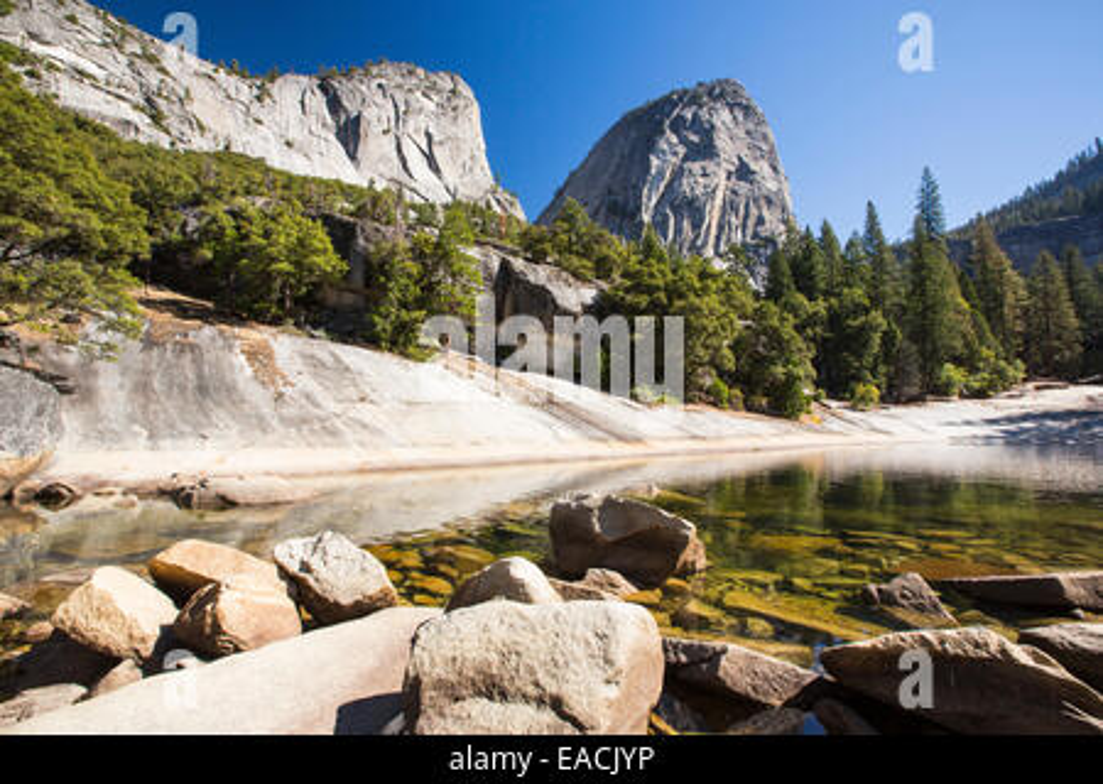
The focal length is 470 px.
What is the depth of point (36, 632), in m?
5.332
